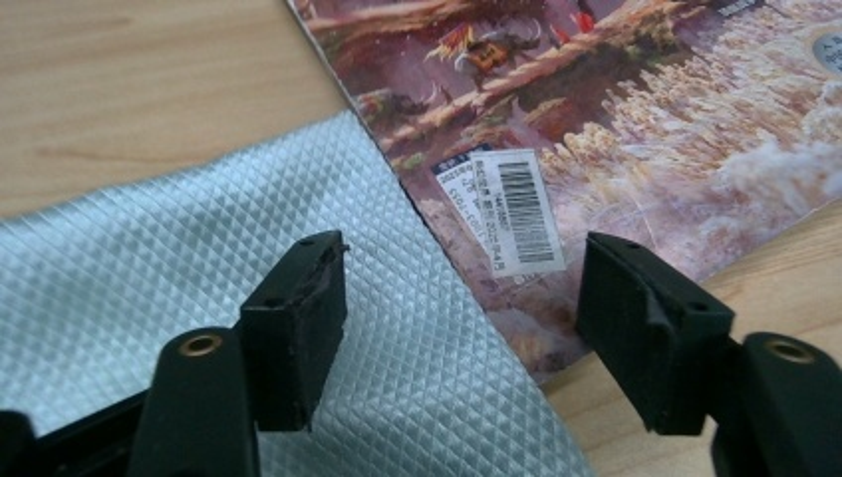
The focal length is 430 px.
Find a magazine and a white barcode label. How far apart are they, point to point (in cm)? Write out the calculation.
Magazine: pixel (632, 118), depth ≈ 14.2 cm
White barcode label: pixel (521, 235), depth ≈ 12.3 cm
Offset across the image ≈ 5.7 cm
Depth offset = 14.2 − 12.3 = 1.9 cm
Straight-line distance = √(offset across the image² + depth offset²) = √(5.7² + 1.9²) = 6.0 cm
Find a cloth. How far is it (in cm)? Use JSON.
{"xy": [136, 265], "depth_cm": 11.2}
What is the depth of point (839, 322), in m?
0.113
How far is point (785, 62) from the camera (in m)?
0.148
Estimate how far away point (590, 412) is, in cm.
10.2
